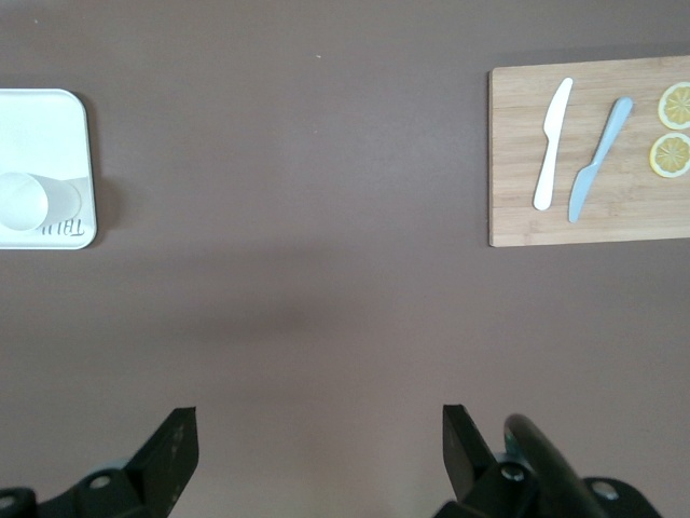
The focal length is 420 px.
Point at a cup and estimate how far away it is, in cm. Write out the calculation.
Location: (35, 200)
Opposite edges: (40, 176), (40, 226)
Size in the image = 226 - 176 = 50 px
Real size ~ 6.1 cm
Depth = focal length * real size / size in the image = 420 * 6.1 / 50 = 51.2 cm
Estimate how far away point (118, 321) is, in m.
0.622
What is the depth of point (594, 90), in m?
0.555
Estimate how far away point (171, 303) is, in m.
0.617
